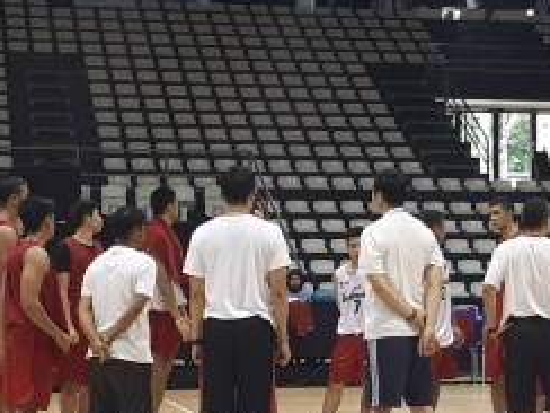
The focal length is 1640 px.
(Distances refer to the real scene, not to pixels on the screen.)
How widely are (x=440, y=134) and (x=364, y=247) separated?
1869 cm

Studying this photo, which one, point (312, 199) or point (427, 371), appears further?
point (312, 199)

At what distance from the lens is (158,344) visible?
11.6 meters

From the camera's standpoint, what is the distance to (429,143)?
2661 centimetres

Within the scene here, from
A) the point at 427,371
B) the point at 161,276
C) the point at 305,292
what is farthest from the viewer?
the point at 305,292

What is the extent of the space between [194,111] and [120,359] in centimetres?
1770

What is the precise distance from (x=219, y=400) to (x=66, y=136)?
17.3 m

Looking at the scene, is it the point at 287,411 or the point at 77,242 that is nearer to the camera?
the point at 77,242

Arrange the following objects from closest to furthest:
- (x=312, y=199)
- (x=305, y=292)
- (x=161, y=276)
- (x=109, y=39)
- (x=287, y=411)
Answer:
1. (x=161, y=276)
2. (x=287, y=411)
3. (x=305, y=292)
4. (x=312, y=199)
5. (x=109, y=39)

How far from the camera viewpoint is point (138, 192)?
22.7 metres

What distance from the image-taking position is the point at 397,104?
2779cm

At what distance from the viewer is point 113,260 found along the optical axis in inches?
347

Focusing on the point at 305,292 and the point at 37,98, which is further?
the point at 37,98

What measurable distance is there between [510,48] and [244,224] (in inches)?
872

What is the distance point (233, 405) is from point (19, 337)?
4.90ft

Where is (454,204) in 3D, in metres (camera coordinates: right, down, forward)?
(2.68, -0.03, 24.42)

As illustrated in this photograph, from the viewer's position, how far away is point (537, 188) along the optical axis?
2558cm

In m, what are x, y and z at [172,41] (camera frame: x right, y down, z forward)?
(-1.79, -2.89, 28.94)

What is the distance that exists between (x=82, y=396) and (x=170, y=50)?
17409 millimetres

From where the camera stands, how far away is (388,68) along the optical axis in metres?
28.9

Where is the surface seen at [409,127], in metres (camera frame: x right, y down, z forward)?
(2.22, -1.31, 27.05)

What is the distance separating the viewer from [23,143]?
80.8 feet

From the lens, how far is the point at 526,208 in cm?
903
